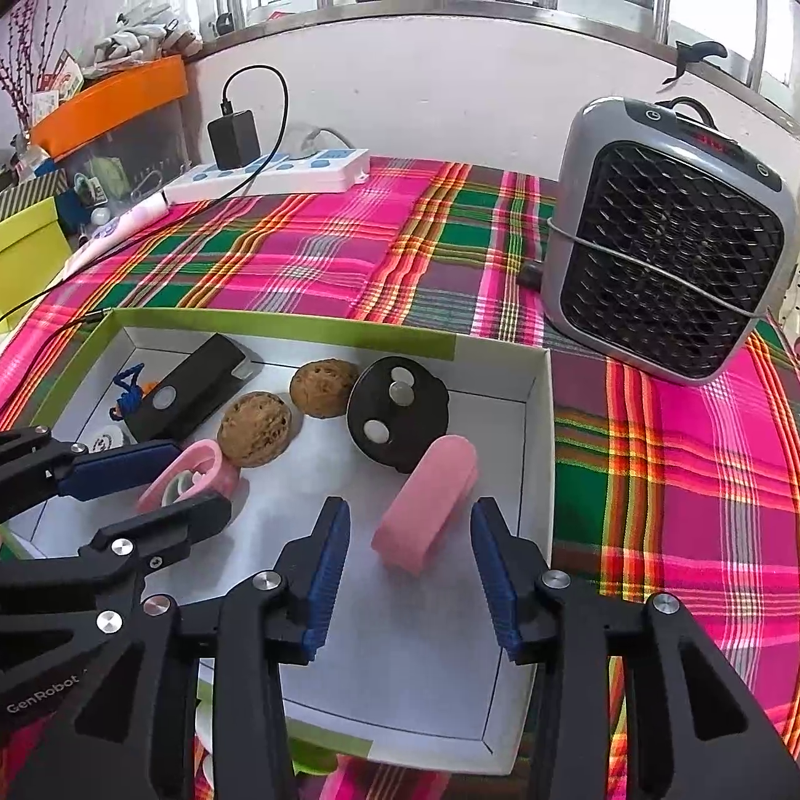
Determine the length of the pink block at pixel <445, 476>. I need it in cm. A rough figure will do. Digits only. 5
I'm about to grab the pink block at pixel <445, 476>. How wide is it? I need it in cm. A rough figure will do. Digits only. 2
